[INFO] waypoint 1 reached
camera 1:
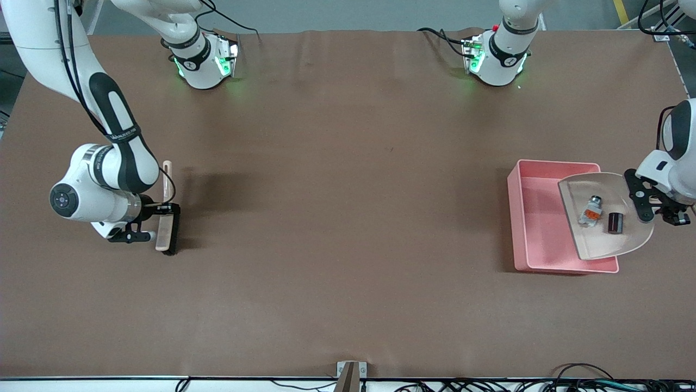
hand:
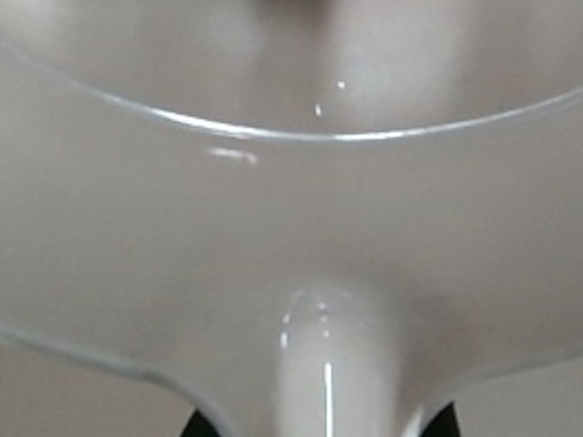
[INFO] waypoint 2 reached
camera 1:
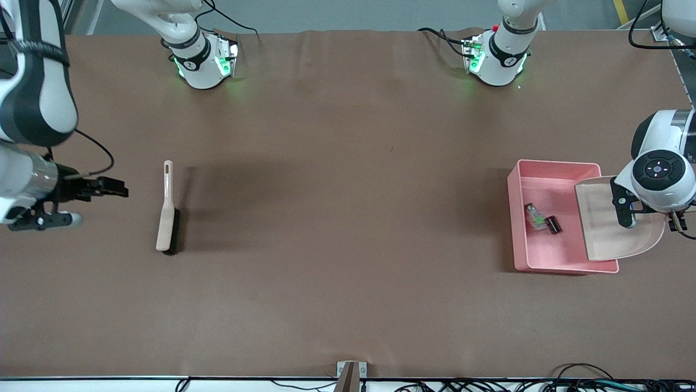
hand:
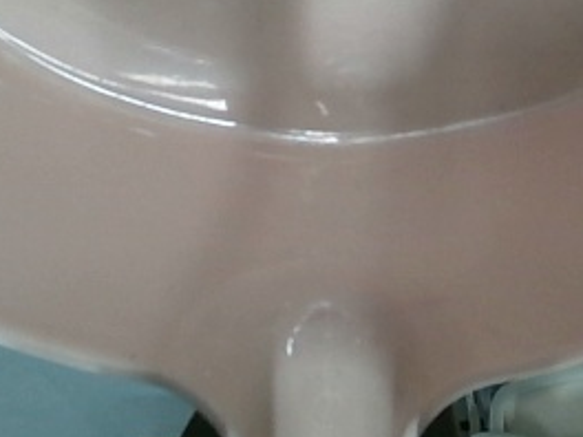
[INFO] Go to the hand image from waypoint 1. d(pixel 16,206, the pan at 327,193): 56 mm
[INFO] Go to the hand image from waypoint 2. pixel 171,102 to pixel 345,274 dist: 51 mm
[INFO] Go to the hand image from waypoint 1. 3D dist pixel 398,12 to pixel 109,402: 360 mm
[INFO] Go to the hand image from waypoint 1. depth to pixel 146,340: 145 mm
